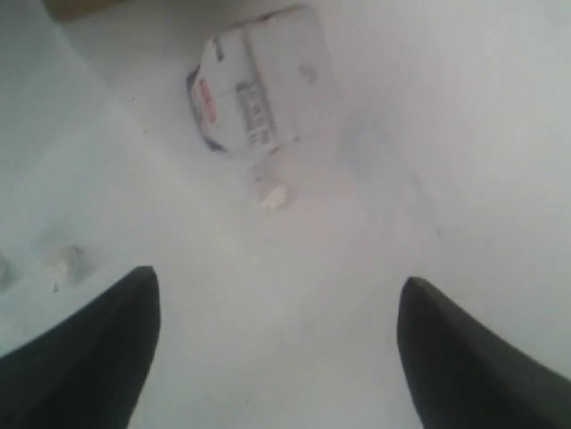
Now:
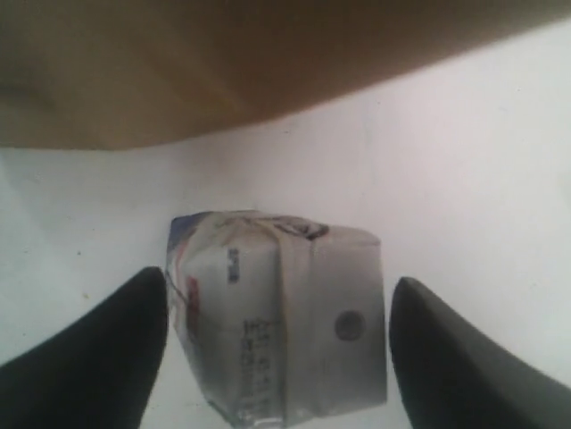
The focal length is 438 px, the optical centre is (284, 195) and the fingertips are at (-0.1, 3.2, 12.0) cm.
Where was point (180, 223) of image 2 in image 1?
[196, 72]
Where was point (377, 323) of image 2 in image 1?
[326, 67]
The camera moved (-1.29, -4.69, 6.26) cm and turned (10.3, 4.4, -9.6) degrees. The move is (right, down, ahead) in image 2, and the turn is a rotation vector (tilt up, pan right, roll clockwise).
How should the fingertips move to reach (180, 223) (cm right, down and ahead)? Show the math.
In image 1: (196, 72)
Lens distortion: small
Corrected for the turn = (196, 72) rotated by (-10.3, -4.4, 9.6) degrees = (179, 137)
Shift in y = 137 - 223 = -86 px
Pixels from centre = 137 - 195 = -58 px
Depth = (focal length × move down - pixels from centre × move ahead) / shift = (438 × (-4.69) - (-58) × 6.26) / (-86) = (-2054.22 - (-363.08)) / (-86) = -1691.14 / (-86) = 19.7 cm
Right of the camera = (x - centre x) × depth / focal length = (180 - 284) × 19.7 / 438 = -4.7 cm
Down from the camera = (y - centre y) × depth / focal length = (223 - 195) × 19.7 / 438 = 1.3 cm
Offset = (right, down, depth) - fingertips = (-4.7, 1.3, 19.7) - (-0.1, 3.2, 12.0) = (-4.6, -1.9, 7.7) cm
Would the fingertips close on that exact spot? no
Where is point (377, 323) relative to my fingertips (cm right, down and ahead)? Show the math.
In image 1: (326, 67)
Lens distortion: small
Corrected for the turn = (326, 67) rotated by (-10.3, -4.4, 9.6) degrees = (305, 155)
Shift in y = 155 - 323 = -168 px
Pixels from centre = 155 - 195 = -40 px
Depth = (focal length × move down - pixels from centre × move ahead) / shift = (438 × (-4.69) - (-40) × 6.26) / (-168) = (-2054.22 - (-250.4)) / (-168) = -1803.82 / (-168) = 10.7 cm
Right of the camera = (x - centre x) × depth / focal length = (377 - 284) × 10.7 / 438 = 2.3 cm
Down from the camera = (y - centre y) × depth / focal length = (323 - 195) × 10.7 / 438 = 3.1 cm
Offset = (right, down, depth) - fingertips = (2.3, 3.1, 10.7) - (-0.1, 3.2, 12.0) = (2.4, -0.1, -1.3) cm
Would the fingertips close on that exact spot? maybe
